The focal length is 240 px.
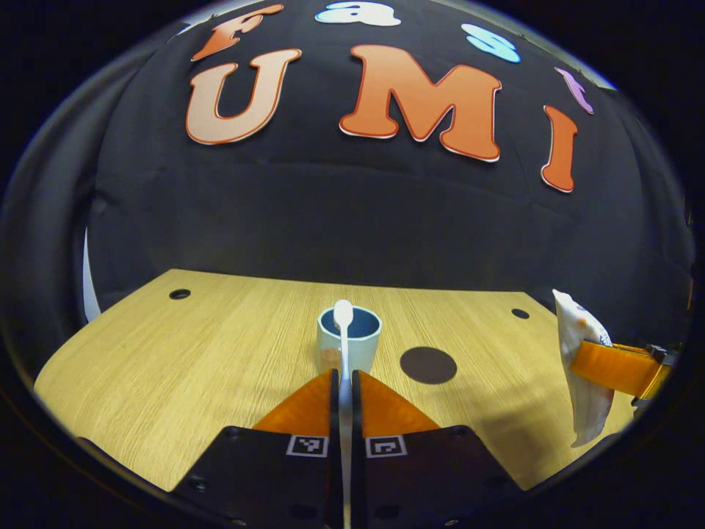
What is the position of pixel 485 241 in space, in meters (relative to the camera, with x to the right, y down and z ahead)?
(0.353, -0.071, 0.552)

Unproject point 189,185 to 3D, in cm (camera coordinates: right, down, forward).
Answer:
(-40.5, -23.0, 45.7)

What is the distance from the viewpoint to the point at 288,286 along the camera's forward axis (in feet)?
1.907

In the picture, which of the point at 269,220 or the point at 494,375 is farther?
the point at 269,220

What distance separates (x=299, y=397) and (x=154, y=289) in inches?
26.05

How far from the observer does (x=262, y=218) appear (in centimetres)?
50.4

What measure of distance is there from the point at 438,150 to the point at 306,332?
51.3cm

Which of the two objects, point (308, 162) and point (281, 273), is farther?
point (281, 273)

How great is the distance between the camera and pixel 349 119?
1.296 feet

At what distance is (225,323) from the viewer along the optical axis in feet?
1.407

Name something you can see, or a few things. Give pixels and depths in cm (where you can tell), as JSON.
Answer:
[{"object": "wooden counter", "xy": [178, 352], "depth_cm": 31.7}, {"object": "white toothbrush", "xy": [343, 334]}, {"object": "round dark coaster", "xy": [428, 364]}]

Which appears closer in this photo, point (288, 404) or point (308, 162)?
point (288, 404)

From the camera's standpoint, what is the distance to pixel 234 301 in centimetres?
50.3

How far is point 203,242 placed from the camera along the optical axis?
529mm

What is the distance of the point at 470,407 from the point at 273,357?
0.345 m

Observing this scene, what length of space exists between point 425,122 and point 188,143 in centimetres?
55.9

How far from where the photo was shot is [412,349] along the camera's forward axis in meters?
0.406

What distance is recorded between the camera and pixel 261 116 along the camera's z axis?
384 millimetres
